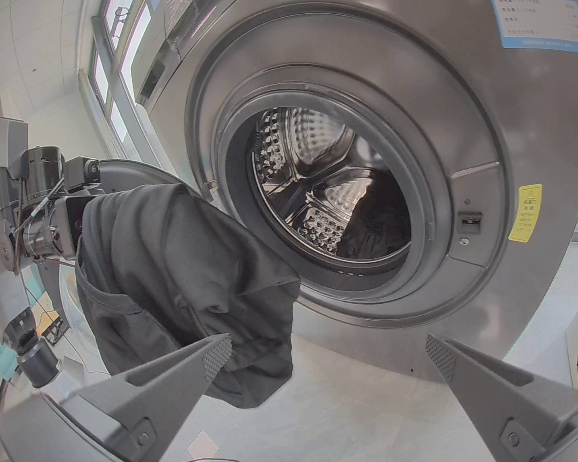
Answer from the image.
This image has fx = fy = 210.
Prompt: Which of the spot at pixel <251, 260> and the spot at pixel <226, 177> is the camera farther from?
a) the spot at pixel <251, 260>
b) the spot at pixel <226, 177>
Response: b

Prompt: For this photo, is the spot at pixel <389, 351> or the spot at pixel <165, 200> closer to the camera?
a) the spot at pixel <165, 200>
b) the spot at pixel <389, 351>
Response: a

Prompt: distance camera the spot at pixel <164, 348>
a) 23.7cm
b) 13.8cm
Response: b

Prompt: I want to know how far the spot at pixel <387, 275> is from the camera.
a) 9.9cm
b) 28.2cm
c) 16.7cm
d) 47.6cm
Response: b

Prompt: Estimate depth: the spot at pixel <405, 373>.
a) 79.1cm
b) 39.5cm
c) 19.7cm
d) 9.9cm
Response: b

